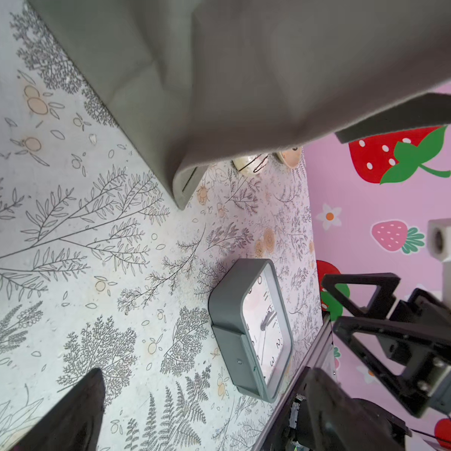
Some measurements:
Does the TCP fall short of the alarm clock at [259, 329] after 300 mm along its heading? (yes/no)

No.

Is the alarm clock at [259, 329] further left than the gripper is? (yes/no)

No.

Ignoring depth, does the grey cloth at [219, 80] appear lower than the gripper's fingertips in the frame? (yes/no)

No.

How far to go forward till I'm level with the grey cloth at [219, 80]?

125 mm.

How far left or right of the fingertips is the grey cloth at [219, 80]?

Right: 6 mm.

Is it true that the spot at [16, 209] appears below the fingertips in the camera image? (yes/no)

No.

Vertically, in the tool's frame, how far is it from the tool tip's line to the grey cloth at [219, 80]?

Up: 97 mm.

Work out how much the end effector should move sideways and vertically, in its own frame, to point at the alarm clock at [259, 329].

Right: 60 mm; down: 143 mm.

